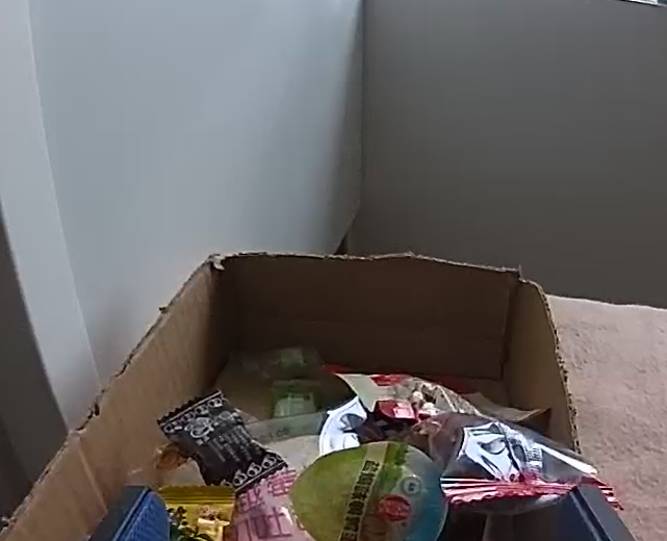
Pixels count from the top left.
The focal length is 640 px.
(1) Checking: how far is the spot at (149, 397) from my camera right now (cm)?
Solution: 26 cm from the camera.
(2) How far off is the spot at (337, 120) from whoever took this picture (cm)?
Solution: About 72 cm.
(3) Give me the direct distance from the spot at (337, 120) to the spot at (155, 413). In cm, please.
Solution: Straight line: 52 cm.
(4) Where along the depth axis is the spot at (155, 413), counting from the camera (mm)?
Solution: Close to 267 mm.
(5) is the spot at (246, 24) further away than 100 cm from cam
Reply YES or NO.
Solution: NO
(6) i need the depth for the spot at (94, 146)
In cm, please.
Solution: The camera is 28 cm from the spot at (94, 146).
